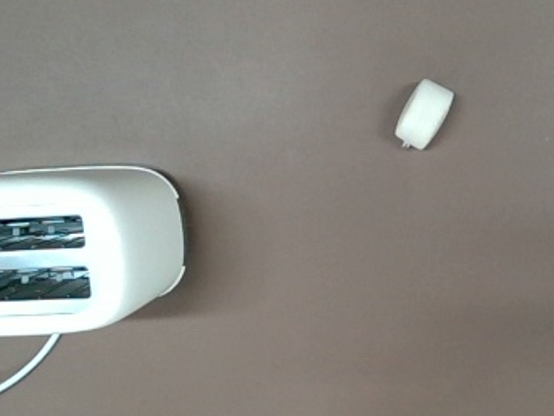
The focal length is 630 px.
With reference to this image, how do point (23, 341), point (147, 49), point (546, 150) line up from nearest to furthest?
point (546, 150) < point (147, 49) < point (23, 341)

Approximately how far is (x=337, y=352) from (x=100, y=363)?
0.258 metres

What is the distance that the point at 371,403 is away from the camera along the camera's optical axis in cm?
64.9

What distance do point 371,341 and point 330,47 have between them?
30.0 cm

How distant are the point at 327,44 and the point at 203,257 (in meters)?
0.249

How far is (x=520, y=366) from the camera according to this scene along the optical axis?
2.030ft

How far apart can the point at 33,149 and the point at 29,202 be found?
0.180m

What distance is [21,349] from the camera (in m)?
0.705

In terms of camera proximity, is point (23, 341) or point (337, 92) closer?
point (337, 92)

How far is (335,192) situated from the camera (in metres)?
0.634

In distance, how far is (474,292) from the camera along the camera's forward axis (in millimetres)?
620

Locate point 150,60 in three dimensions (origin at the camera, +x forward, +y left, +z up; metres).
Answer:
(0.652, 0.123, 0.145)

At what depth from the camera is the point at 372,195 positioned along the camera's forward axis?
0.628 meters

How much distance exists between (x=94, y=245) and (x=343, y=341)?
27.5 cm

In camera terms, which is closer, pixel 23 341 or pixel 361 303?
pixel 361 303

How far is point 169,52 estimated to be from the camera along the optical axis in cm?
64.8

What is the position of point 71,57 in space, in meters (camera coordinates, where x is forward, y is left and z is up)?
(0.664, 0.203, 0.149)

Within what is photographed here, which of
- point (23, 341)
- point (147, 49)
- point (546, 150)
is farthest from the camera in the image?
point (23, 341)

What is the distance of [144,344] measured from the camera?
2.240 feet

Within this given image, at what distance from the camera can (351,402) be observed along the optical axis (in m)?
0.652

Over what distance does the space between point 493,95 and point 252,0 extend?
9.98 inches

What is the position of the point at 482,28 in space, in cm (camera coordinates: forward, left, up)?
(59.6, -19.9, 17.4)

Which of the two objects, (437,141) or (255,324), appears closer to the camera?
(437,141)
